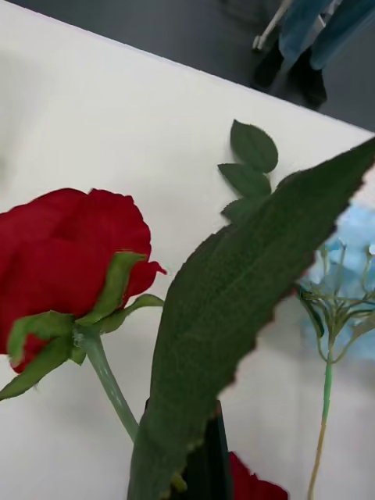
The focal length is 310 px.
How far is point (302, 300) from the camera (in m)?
0.285
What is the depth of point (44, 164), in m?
0.271
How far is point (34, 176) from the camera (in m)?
0.266
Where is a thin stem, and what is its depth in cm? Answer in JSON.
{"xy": [323, 419], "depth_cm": 25.4}
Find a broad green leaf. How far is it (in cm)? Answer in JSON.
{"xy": [257, 148], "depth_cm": 32.5}
